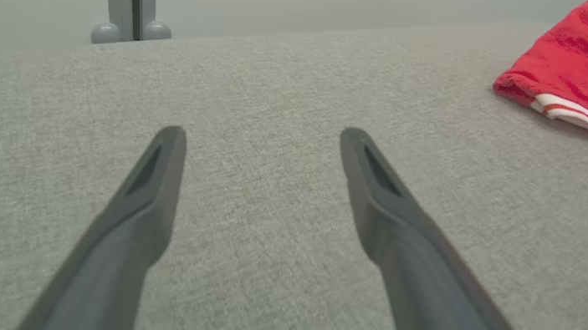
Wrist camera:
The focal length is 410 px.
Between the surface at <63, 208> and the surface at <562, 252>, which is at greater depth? The surface at <562, 252>
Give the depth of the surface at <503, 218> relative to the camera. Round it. 20 centimetres
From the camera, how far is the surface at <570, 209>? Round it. 21 centimetres
